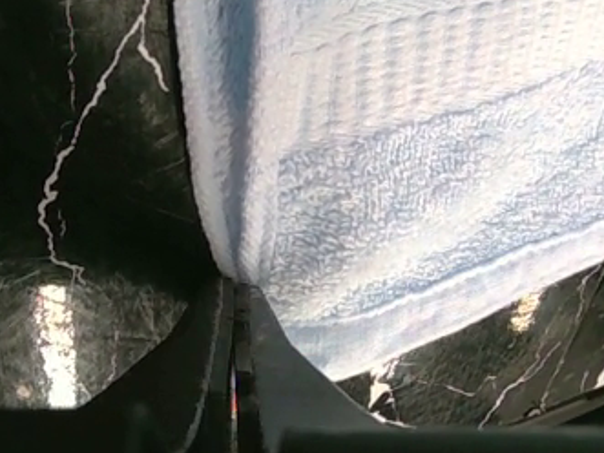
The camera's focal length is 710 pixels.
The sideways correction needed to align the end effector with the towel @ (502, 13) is 5 centimeters right.
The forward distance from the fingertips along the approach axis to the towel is 4 centimeters.
